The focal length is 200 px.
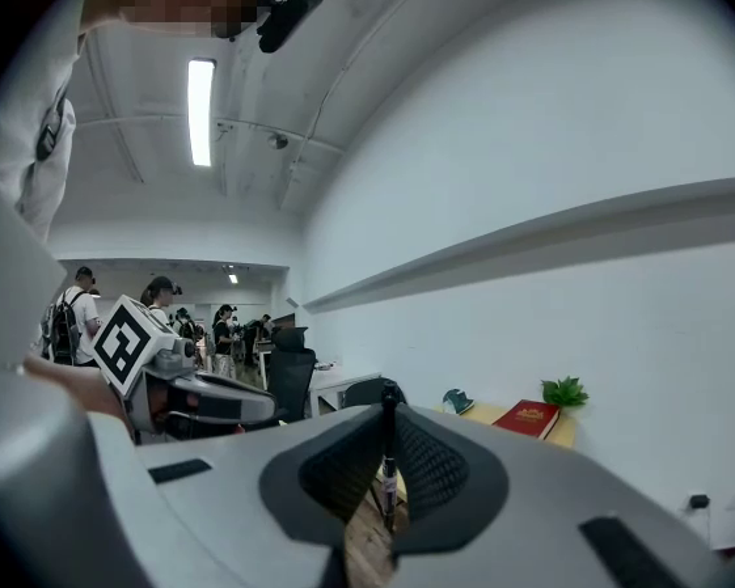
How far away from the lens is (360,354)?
1.773m

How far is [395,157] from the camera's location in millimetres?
1245

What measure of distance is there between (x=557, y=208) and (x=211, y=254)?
3579 mm

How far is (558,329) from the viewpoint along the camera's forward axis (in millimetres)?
547

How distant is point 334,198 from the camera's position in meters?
2.120

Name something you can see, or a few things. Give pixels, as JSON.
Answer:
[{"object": "marker", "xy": [389, 472]}]

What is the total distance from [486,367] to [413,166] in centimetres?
119.8

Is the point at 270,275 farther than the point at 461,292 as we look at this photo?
Yes

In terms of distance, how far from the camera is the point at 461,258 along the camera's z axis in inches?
37.36

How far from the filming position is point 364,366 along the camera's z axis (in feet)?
5.597

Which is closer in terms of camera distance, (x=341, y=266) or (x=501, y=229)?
(x=501, y=229)

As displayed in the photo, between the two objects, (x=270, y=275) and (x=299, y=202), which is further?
(x=270, y=275)

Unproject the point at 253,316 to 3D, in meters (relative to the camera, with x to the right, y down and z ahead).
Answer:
(-3.082, 0.564, 5.013)

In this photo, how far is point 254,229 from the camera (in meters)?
2.912

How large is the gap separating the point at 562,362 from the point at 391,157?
1.569 meters

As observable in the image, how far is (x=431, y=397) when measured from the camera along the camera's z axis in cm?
105.9

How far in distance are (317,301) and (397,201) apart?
1746 mm

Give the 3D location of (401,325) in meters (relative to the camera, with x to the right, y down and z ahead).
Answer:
(0.232, 0.216, 1.327)
